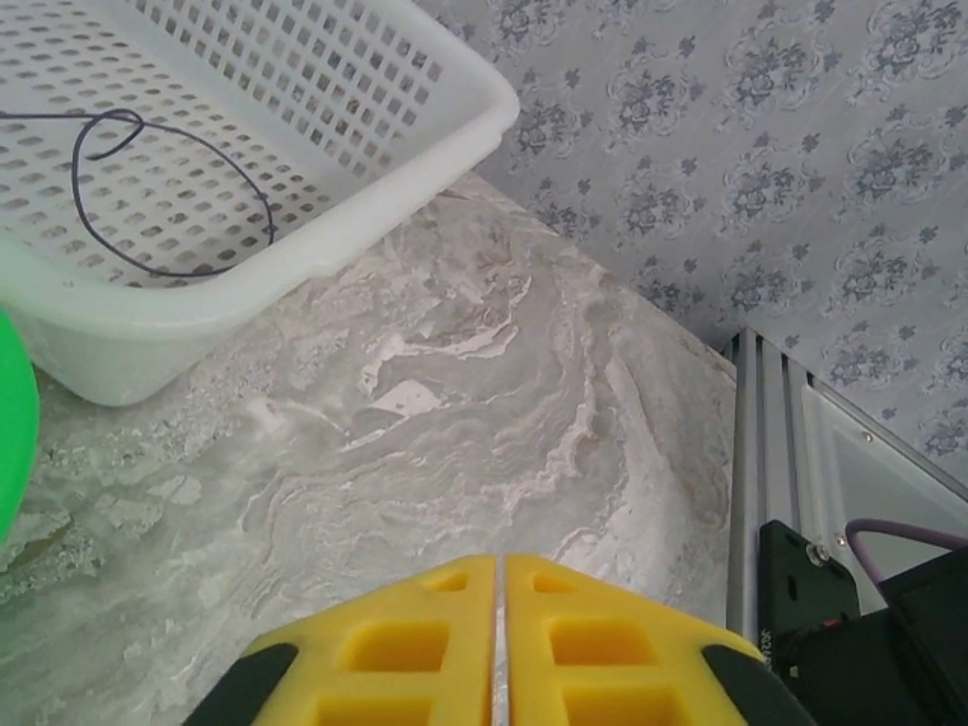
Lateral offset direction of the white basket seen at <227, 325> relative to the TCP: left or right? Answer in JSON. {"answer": "left"}
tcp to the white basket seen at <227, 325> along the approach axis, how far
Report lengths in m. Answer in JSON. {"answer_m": 0.066}
